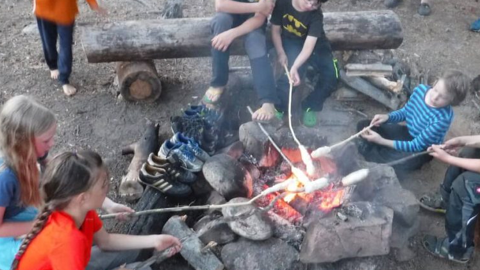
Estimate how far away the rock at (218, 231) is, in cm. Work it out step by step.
Edges: (195, 230), (232, 230)
Real size parallel to the image plane ≈ 29.0 cm
Apparent size = 232 − 195 = 37 px
Focal length ≈ 480 px
Distance = focal length × real size ÷ apparent size = 480 × 29.0 ÷ 37 = 376.2 cm
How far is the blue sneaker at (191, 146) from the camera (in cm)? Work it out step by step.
Edges: (170, 139), (209, 156)
Real size parallel to the image plane ≈ 35.8 cm
Apparent size = √((209 − 170)² + (156 − 139)²) = 43 px
Distance = focal length × real size ÷ apparent size = 480 × 35.8 ÷ 43 = 399.6 cm
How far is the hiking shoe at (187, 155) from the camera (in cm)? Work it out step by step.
Edges: (175, 144), (201, 170)
Real size parallel to the image plane ≈ 30.7 cm
Apparent size = √((201 − 175)² + (170 − 144)²) = 37 px
Distance = focal length × real size ÷ apparent size = 480 × 30.7 ÷ 37 = 398.3 cm
